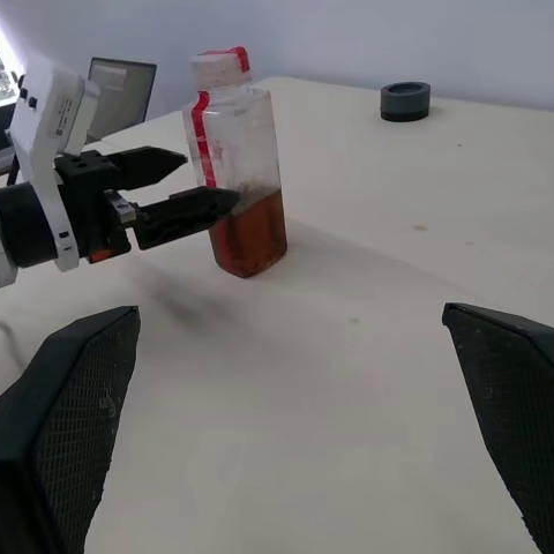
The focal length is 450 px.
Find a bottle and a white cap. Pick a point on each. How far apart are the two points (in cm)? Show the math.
Bottle: at (231, 129), depth ≈ 29.9 cm
White cap: at (215, 68), depth ≈ 28.8 cm
Difference in the image plane ≈ 3.8 cm
Depth difference = 29.9 - 28.8 = 1.1 cm
Total distance = √(difference in the image plane² + depth difference²) = √(3.8² + 1.1²) = 4.0 cm
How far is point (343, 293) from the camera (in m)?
0.33
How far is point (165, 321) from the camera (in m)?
0.33
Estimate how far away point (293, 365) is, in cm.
27.9
